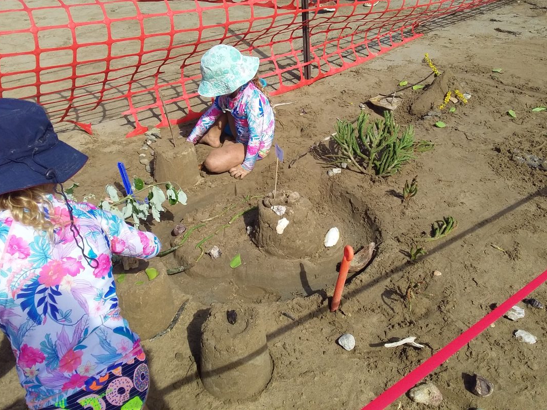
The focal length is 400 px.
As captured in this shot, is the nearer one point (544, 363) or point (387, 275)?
point (544, 363)

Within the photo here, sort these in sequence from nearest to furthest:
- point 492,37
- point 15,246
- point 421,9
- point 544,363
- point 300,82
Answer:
point 15,246, point 544,363, point 300,82, point 492,37, point 421,9

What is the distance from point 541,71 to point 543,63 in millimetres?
310

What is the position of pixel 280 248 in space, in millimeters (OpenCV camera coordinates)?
(47, 293, 2744)

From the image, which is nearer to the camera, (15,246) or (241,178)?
(15,246)

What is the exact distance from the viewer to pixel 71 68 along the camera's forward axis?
6000mm

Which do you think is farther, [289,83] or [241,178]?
[289,83]

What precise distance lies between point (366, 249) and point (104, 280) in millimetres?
1850

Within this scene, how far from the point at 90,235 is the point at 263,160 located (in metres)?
2.36

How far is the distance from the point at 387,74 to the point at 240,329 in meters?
4.35

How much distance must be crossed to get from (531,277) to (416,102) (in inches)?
94.7

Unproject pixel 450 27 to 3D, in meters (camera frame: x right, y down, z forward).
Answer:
(2.99, -2.99, 6.79)

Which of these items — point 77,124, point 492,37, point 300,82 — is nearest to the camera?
point 77,124

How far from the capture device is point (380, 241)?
2.82 meters

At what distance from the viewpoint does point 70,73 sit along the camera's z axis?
579 centimetres

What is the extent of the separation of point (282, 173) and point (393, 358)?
1815 millimetres

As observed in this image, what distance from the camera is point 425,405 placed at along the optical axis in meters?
1.89

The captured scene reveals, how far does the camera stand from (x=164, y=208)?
2.80m

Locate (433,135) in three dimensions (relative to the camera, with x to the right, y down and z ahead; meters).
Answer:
(1.53, -0.66, 3.84)

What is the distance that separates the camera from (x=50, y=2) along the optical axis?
9708mm

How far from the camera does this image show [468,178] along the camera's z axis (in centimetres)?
329

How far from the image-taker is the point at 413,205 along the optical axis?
3029 millimetres

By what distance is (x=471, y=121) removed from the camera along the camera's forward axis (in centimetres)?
404
